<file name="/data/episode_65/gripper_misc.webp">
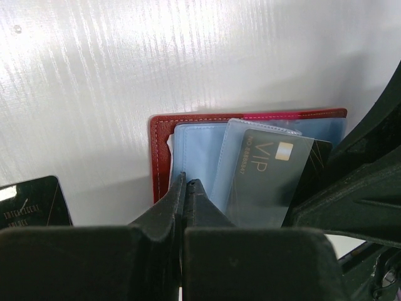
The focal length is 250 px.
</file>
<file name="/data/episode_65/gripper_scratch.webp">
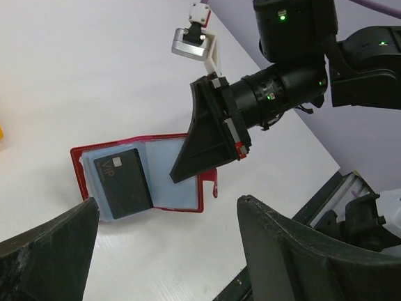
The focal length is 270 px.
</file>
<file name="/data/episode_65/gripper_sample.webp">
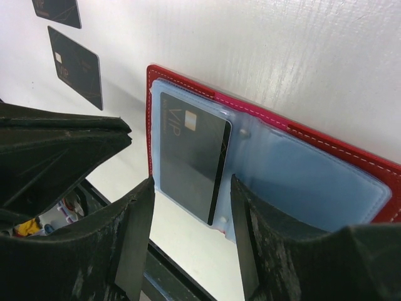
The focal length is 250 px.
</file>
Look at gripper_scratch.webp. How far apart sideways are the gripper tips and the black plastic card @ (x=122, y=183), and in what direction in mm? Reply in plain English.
64 mm left, roughly.
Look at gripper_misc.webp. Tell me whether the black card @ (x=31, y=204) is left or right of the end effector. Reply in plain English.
The answer is left.
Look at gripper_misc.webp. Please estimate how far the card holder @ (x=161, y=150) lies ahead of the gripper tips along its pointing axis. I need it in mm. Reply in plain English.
14 mm along the approach axis.
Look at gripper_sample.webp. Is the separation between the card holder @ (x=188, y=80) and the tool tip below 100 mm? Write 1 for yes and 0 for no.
1
